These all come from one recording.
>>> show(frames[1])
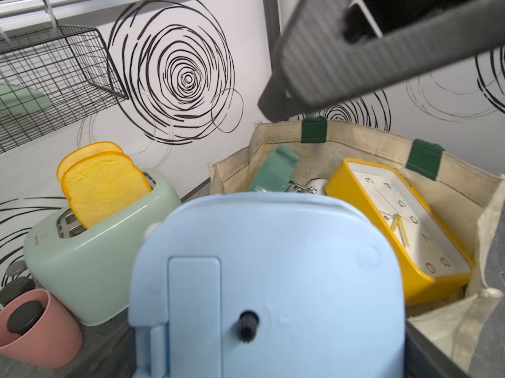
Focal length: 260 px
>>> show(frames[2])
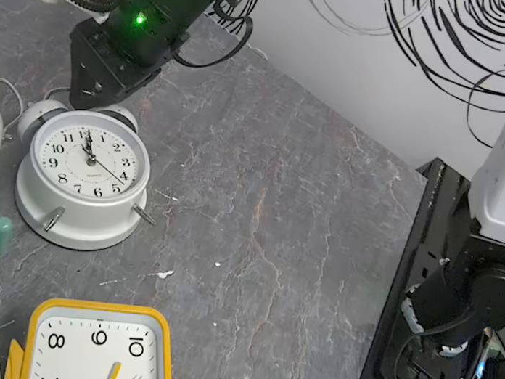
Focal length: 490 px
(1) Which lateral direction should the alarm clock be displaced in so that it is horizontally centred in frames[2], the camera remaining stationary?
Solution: right
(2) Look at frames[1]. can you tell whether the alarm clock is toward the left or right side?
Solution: right
